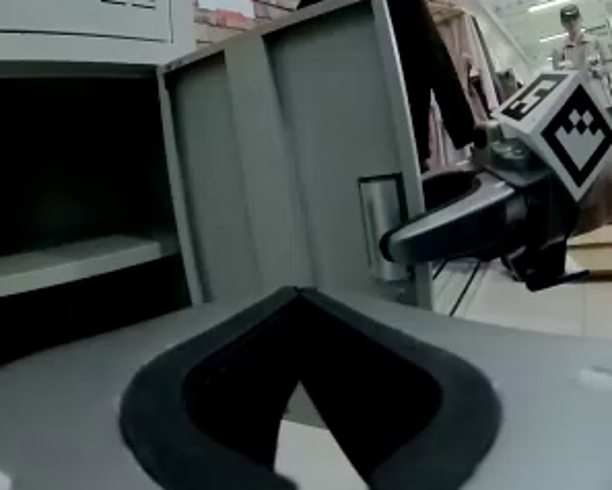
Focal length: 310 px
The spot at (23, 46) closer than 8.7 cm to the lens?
No

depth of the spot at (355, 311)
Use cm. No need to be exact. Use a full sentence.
Looking through the camera, the spot at (355, 311) is about 10 cm away.

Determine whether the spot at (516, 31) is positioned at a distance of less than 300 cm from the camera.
No

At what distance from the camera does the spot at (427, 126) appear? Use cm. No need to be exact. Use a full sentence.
The scene depth at the spot at (427, 126) is 92 cm.

